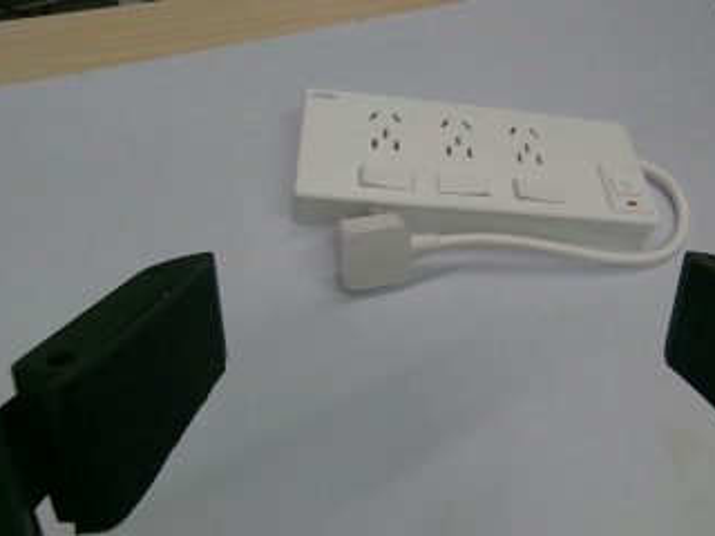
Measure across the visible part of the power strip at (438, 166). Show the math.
True size ≈ 20.6 cm
Endpoints: (300, 155), (645, 183)
Size in the image = √((645 − 300)² + (183 − 155)²) = 346 px
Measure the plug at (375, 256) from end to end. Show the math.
True size ≈ 3.7 cm
Endpoints: (370, 217), (380, 286)
Size in the image = √((380 − 370)² + (286 − 217)²) = 70 px
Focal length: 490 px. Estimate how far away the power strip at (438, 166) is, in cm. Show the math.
Depth = focal length × true size / size in the image = 490 × 20.6 / 346 = 29.2 cm
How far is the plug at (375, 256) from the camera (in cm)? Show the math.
Depth = focal length × true size / size in the image = 490 × 3.7 / 70 = 25.9 cm
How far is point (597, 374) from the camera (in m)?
0.253
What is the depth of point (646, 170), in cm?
33.1
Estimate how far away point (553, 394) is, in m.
0.243
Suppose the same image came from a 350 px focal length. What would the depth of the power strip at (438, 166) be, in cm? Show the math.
Depth = focal length × true size / size in the image = 350 × 20.6 / 346 = 20.8 cm
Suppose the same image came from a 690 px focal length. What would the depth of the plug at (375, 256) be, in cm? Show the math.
Depth = focal length × true size / size in the image = 690 × 3.7 / 70 = 36.5 cm
